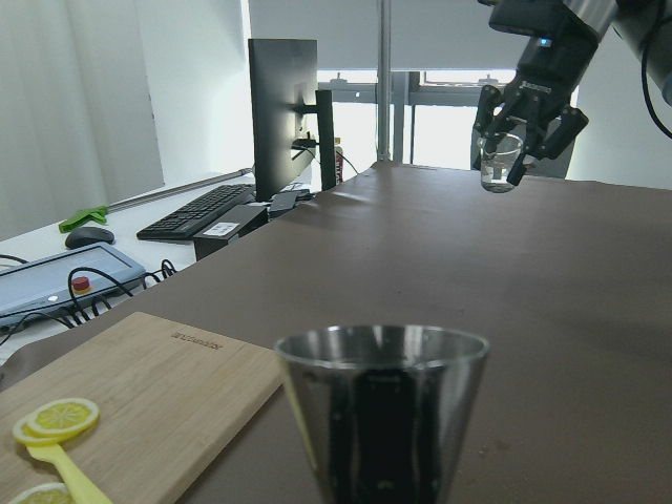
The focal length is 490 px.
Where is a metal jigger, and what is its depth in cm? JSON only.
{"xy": [381, 394], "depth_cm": 9.0}
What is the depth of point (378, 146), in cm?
147.3
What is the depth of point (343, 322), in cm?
63.8
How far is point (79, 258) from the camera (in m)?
1.029
